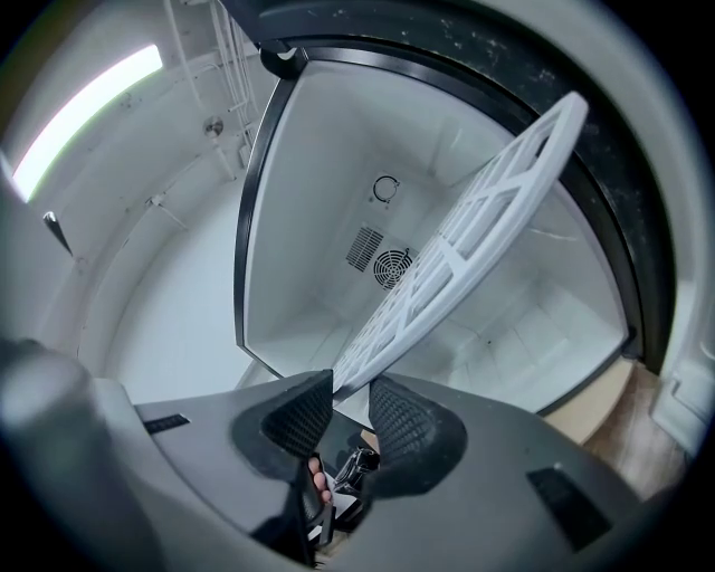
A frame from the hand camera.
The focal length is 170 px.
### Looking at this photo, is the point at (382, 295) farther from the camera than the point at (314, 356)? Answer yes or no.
Yes.

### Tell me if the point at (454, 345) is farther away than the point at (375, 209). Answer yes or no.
Yes.

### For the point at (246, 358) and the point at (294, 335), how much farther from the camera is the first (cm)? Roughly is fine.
74 cm.

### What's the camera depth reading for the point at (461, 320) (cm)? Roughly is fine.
32 cm.

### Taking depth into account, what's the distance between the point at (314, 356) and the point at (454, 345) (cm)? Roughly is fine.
31 cm.

